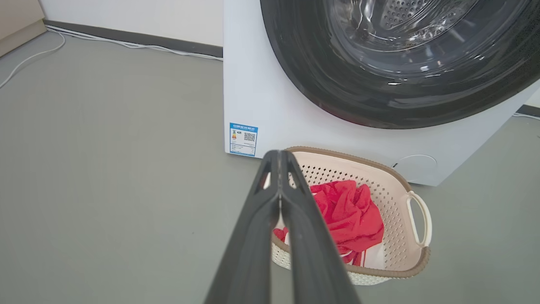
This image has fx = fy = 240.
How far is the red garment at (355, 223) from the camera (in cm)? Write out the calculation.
Physical size ≈ 16.2 cm
Endpoints: (336, 181), (367, 249)
Size in the image = √((367 - 336)² + (249 - 181)²) = 75 px
Distance from the camera = focal length × physical size / size in the image = 240 × 16.2 / 75 = 51.8 cm
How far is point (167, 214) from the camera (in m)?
0.52
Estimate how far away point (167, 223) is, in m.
0.51
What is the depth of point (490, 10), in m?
0.37
